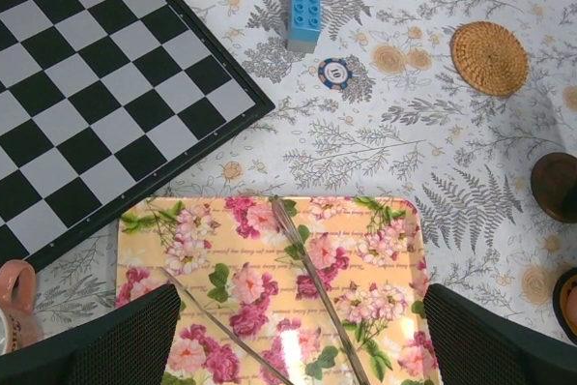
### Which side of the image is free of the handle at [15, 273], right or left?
Right.

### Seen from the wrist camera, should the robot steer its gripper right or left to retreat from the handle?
Right.

